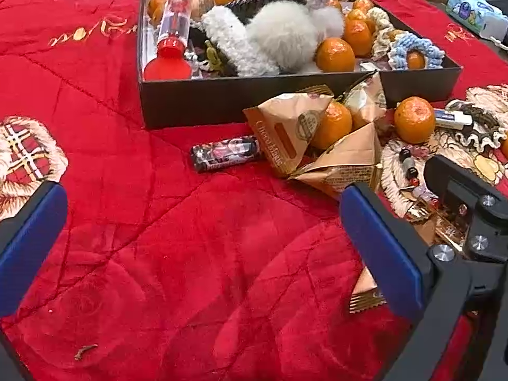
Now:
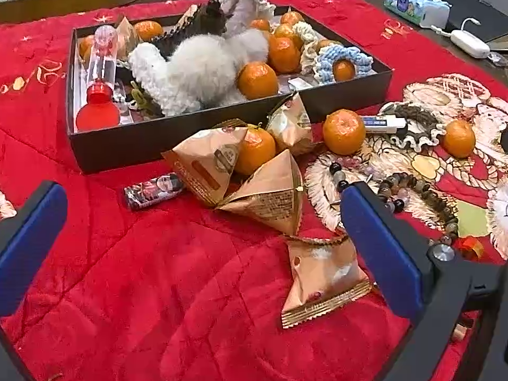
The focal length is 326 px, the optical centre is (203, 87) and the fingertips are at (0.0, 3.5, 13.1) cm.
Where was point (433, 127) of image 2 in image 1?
[495, 130]
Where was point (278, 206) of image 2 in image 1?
[357, 181]
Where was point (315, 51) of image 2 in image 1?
[389, 37]
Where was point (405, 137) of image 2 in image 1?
[469, 135]
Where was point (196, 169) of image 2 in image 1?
[277, 132]
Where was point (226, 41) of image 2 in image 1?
[309, 12]
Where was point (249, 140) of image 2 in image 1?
[330, 111]
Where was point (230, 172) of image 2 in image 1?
[308, 141]
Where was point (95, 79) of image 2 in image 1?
[168, 33]
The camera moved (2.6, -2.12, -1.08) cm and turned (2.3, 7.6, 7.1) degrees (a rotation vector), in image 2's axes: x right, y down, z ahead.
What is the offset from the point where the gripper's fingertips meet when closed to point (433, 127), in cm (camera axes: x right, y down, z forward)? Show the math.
Match in image 1: (495, 130)
Lens distortion: too large to triangulate
Depth ≈ 25.5 cm
Right of the camera ≈ 22.1 cm
Down from the camera ≈ 3.9 cm
Offset = (right, down, depth) − fingertips = (22.1, 3.9, 25.5) − (0.0, 3.5, 13.1) = (22.1, 0.4, 12.4) cm
Would the fingertips close on that exact spot? no
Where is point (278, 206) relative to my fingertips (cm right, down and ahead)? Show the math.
Match in image 1: (357, 181)
Lens distortion: too large to triangulate
Depth ≈ 18.6 cm
Right of the camera ≈ 4.6 cm
Down from the camera ≈ 7.3 cm
Offset = (right, down, depth) − fingertips = (4.6, 7.3, 18.6) − (0.0, 3.5, 13.1) = (4.6, 3.8, 5.5) cm
Would the fingertips close on that exact spot? no
